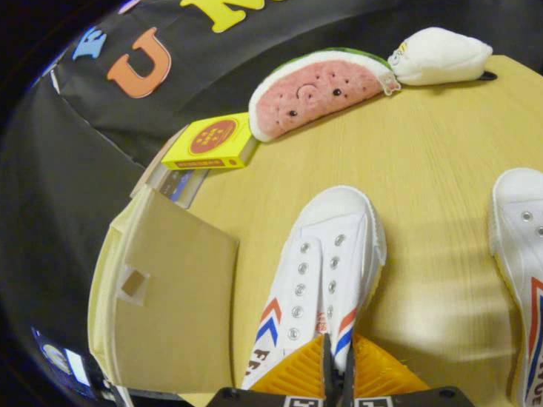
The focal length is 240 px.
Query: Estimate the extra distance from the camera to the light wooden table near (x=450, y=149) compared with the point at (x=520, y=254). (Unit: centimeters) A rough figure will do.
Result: About 13 centimeters.
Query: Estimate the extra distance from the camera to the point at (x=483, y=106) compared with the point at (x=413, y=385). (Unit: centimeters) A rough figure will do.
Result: About 16 centimeters.
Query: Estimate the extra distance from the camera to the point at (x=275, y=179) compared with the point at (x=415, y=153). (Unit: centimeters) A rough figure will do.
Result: About 15 centimeters.
